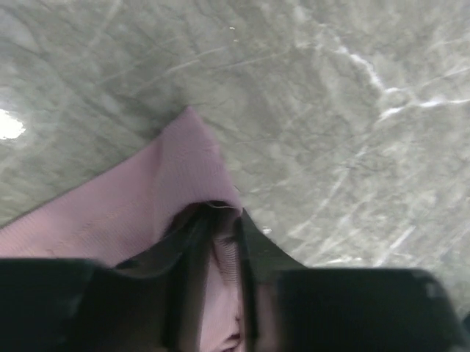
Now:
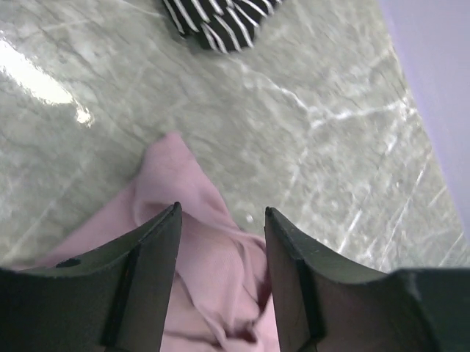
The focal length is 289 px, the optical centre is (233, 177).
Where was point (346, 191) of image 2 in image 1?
[403, 202]
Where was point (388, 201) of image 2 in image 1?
[452, 217]
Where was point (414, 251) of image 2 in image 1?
[461, 271]
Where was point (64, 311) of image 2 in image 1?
on the gripper
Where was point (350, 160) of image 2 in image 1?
[420, 166]
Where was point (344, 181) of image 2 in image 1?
[404, 191]
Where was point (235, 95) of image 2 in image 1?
[276, 59]
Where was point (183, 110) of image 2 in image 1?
[189, 76]
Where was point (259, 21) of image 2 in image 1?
out of view
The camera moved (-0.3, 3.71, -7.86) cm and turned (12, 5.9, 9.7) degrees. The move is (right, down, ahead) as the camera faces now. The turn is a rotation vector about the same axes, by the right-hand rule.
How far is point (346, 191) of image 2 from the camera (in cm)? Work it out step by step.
In image 1: (403, 202)
Lens distortion: small
Corrected for the turn = (403, 202) rotated by (-12, -5.9, -9.7) degrees = (376, 235)
Disparity in y = 235 − 191 = 44 px
Pixels from centre = 235 − 177 = 58 px
Depth = (focal length × move down − pixels from centre × move ahead) ÷ disparity = (289 × 3.71 − 58 × (-7.86)) ÷ 44 = (1072.19 − (-455.88)) ÷ 44 = 1528.07 ÷ 44 = 34.7 cm
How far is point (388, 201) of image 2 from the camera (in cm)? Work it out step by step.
In image 1: (452, 217)
Lens distortion: small
Corrected for the turn = (452, 217) rotated by (-12, -5.9, -9.7) degrees = (424, 241)
Disparity in y = 241 − 201 = 40 px
Pixels from centre = 241 − 177 = 64 px
Depth = (focal length × move down − pixels from centre × move ahead) ÷ disparity = (289 × 3.71 − 64 × (-7.86)) ÷ 40 = (1072.19 − (-503.04)) ÷ 40 = 1575.23 ÷ 40 = 39.4 cm
